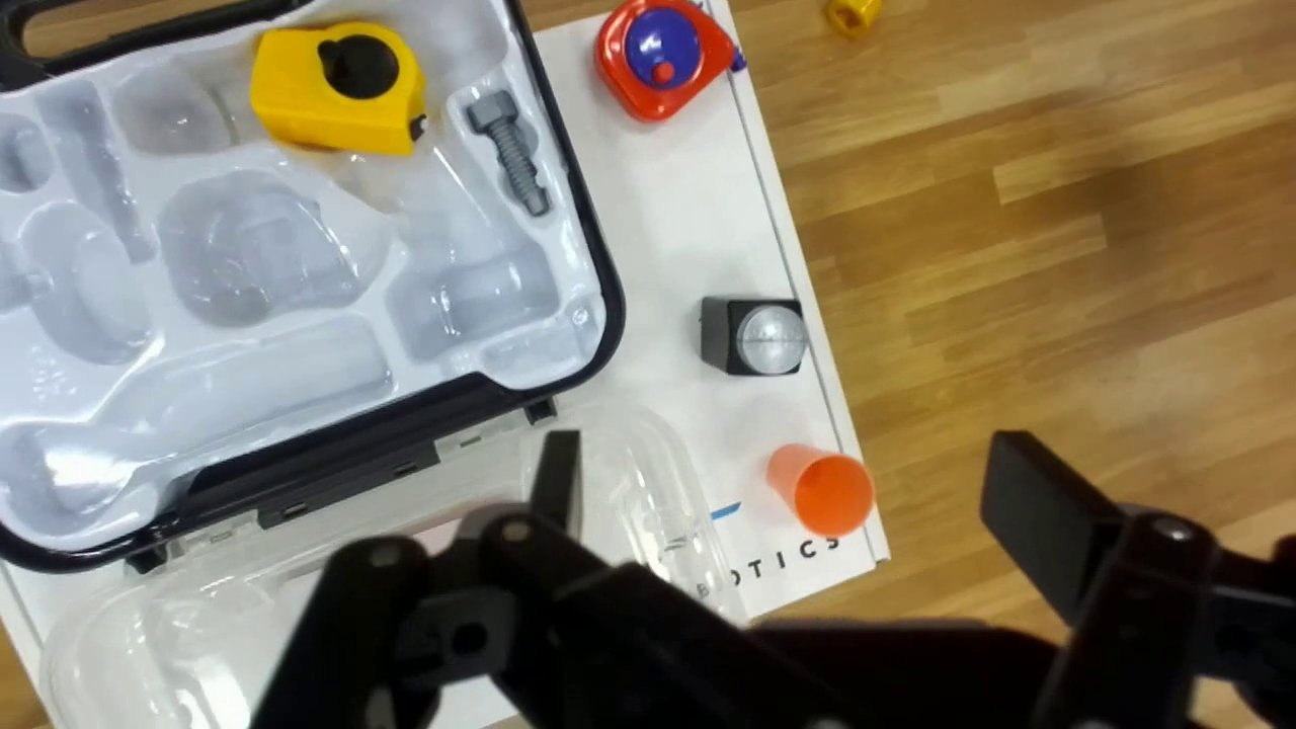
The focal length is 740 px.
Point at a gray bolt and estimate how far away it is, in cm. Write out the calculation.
Position in the image: (509, 151)
Edges: (485, 95), (536, 215)
Size in pixels = sqrt((536 - 485)**2 + (215 - 95)**2) = 130 px
Physical size ~ 5.2 cm
Depth = focal length * physical size / size in pixels = 740 * 5.2 / 130 = 29.6 cm
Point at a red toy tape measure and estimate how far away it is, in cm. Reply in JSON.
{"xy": [657, 59], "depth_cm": 33.7}
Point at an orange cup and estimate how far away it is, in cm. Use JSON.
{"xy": [810, 488], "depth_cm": 35.3}
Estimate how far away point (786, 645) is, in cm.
8.7
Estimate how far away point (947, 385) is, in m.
0.54
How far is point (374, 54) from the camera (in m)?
0.31
